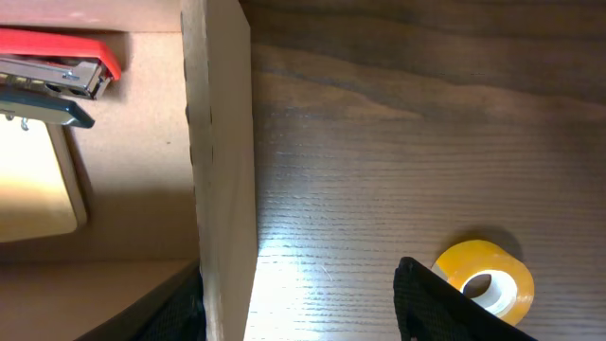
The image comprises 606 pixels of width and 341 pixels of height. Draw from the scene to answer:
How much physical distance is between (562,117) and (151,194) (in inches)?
9.55

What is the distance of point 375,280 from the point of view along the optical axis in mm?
194

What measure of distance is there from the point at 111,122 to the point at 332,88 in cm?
12.1

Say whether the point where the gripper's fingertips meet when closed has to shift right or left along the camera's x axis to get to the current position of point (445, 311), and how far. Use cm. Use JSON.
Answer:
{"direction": "right", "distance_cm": 3.1}

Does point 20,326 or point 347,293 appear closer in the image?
point 20,326

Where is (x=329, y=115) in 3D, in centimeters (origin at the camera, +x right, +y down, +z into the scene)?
(1.7, -3.0, 17.2)

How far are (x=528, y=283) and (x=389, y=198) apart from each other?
3.71 inches

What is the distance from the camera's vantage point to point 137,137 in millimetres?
167

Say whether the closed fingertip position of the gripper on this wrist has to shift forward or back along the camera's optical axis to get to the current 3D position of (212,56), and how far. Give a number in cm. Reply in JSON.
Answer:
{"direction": "back", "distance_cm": 2.1}

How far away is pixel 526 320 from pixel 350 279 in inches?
4.94

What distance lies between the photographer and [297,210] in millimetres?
183

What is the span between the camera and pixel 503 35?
16.8 centimetres

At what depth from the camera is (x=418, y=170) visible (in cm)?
18.1

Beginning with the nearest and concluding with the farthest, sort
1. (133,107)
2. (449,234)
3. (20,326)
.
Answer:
(20,326) < (133,107) < (449,234)

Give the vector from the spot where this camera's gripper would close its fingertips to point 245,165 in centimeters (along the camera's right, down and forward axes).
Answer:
(-2.4, -3.7, 4.4)

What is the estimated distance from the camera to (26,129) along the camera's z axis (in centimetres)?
15.2

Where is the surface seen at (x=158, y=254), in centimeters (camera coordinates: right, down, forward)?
(-8.4, 5.0, 18.1)

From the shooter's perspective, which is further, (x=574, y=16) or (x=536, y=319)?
(x=536, y=319)

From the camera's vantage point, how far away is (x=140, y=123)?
165 mm

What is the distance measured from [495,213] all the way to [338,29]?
5.71 inches

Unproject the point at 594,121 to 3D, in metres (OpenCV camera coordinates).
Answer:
(0.174, -0.028, 0.180)

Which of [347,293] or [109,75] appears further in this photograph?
[347,293]

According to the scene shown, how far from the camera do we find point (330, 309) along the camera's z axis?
0.20 metres

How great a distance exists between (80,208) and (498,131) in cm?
24.0

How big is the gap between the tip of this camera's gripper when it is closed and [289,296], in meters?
0.11

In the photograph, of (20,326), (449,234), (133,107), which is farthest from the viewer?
(449,234)

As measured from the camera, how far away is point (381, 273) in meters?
0.19
